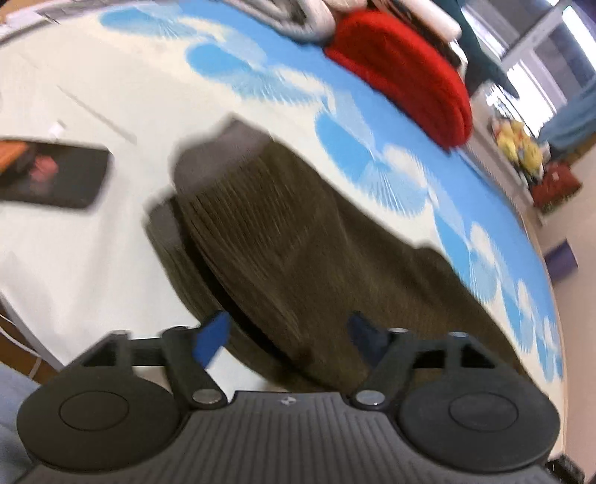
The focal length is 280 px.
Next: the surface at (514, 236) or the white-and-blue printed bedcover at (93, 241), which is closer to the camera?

the white-and-blue printed bedcover at (93, 241)

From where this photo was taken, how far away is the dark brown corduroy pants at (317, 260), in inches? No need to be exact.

10 inches

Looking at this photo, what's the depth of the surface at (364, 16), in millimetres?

615 millimetres

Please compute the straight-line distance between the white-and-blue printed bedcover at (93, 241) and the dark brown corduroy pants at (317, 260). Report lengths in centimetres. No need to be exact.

20 centimetres

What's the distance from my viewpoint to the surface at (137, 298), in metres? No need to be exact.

0.19 metres

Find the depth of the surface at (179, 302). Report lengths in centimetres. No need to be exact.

20 centimetres

